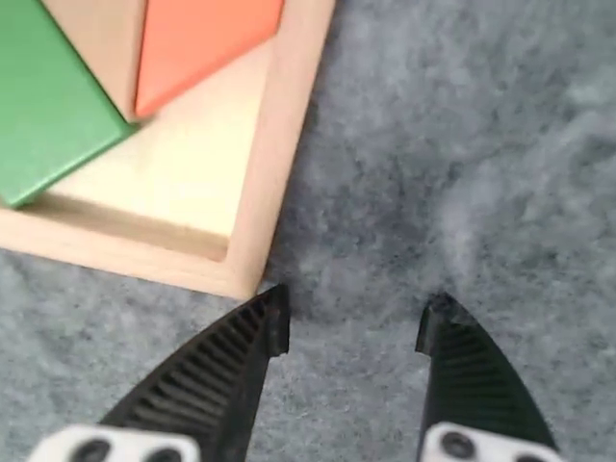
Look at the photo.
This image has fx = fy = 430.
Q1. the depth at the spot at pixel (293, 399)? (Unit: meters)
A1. Approximately 0.131m.

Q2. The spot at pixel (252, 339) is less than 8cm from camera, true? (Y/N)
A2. N

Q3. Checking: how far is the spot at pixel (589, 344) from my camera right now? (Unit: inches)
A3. About 4.8in from the camera.

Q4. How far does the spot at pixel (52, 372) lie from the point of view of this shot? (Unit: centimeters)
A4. Depth: 12.9cm.

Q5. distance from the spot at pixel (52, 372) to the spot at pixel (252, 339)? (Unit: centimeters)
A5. Best guess: 7.1cm.

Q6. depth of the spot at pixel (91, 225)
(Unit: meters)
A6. Close to 0.105m.

